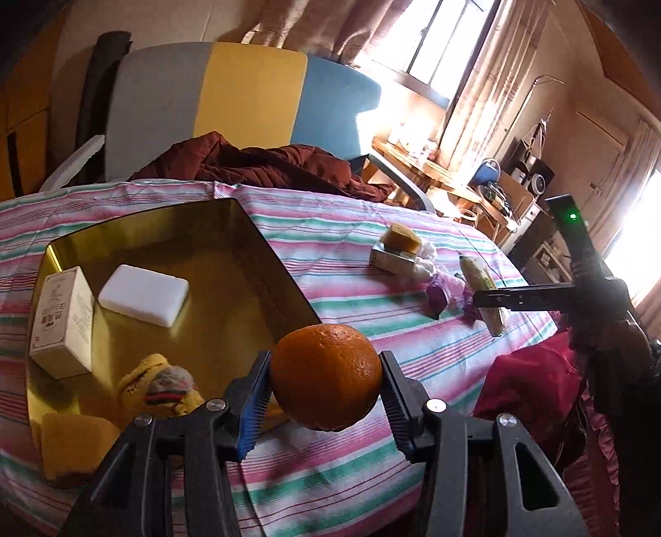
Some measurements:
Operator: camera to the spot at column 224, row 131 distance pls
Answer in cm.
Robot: The distance from the camera to the spot at column 224, row 131 is 78.7 cm.
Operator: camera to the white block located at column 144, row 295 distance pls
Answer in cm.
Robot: The distance from the camera to the white block located at column 144, row 295 is 20.7 cm.
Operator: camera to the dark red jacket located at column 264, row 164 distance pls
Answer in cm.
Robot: The distance from the camera to the dark red jacket located at column 264, row 164 is 56.9 cm.
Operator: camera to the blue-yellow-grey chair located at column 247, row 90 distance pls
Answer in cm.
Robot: The distance from the camera to the blue-yellow-grey chair located at column 247, row 90 is 73.1 cm.
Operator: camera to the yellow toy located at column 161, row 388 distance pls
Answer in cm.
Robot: The distance from the camera to the yellow toy located at column 161, row 388 is 12.4 cm.
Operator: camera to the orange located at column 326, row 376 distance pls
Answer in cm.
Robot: The distance from the camera to the orange located at column 326, row 376 is 8.7 cm.
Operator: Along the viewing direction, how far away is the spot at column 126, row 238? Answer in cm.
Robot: In this image, the depth of the spot at column 126, row 238 is roughly 24.7 cm.
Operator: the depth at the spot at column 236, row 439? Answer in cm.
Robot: The camera is separated from the spot at column 236, row 439 by 5.8 cm.
